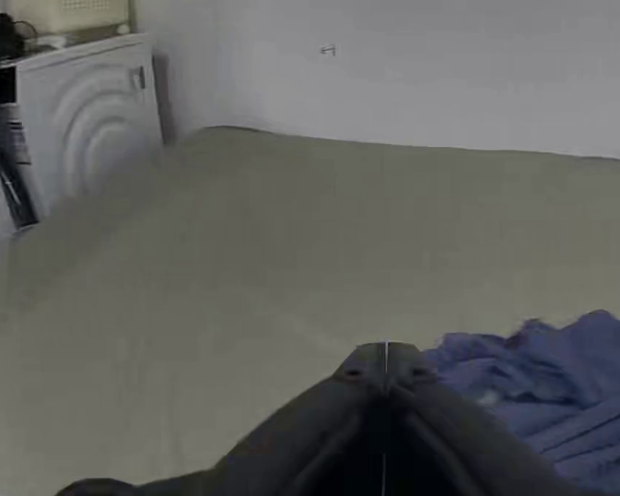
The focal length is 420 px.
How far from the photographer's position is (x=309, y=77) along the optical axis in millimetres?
1233

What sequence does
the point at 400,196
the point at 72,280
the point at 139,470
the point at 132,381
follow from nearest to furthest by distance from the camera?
the point at 139,470
the point at 132,381
the point at 72,280
the point at 400,196

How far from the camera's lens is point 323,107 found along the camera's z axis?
1.268m

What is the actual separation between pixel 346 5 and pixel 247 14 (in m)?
0.336

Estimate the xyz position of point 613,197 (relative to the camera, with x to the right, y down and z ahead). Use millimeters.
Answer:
(679, -92, 761)

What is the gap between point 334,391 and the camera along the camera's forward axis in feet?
0.310

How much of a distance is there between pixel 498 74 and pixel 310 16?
601 millimetres

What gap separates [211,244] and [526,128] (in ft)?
3.123

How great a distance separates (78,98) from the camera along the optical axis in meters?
0.986

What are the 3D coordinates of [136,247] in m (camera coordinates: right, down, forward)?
(-0.314, 0.008, 0.721)

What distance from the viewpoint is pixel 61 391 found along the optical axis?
0.451 meters

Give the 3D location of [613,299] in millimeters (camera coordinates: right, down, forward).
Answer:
(430, 93, 490)

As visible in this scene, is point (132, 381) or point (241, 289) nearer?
point (132, 381)

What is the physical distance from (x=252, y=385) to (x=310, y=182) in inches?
22.15

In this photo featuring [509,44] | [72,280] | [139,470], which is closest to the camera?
[139,470]

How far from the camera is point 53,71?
883mm

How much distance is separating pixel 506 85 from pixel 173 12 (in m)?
1.156

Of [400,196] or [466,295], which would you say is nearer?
[466,295]

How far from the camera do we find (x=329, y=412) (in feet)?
0.285

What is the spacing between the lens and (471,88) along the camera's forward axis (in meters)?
1.078

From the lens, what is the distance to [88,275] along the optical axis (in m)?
0.653

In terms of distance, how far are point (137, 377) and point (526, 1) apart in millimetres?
1233

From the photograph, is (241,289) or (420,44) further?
(420,44)
